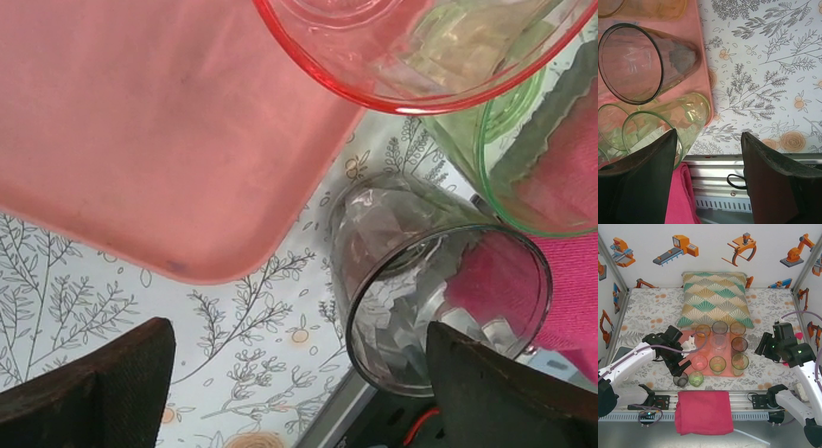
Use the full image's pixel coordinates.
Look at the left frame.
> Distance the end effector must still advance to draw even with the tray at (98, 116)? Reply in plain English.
Depth-wise, along the approach, the tray at (98, 116) lies in front of the fingers by 7.6 centimetres.
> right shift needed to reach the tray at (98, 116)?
no
